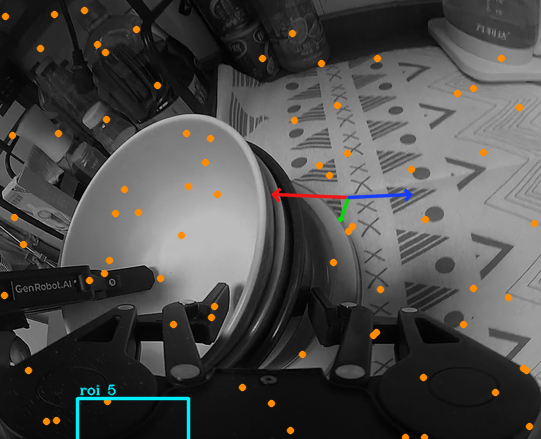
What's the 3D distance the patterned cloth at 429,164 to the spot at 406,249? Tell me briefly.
Around 9.6cm.
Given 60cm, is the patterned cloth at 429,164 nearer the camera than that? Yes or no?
Yes
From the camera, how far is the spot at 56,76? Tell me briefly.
Somewhere near 28.2cm.
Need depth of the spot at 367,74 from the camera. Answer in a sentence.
Its depth is about 33.2cm.
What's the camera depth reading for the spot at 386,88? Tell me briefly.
31.0cm, roughly.
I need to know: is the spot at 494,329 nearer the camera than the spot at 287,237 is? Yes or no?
No
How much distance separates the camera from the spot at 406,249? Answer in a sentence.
Its depth is about 22.4cm.
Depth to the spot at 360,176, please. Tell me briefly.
About 27.3cm from the camera.
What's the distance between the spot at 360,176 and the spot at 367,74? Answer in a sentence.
My estimate is 17.1cm.
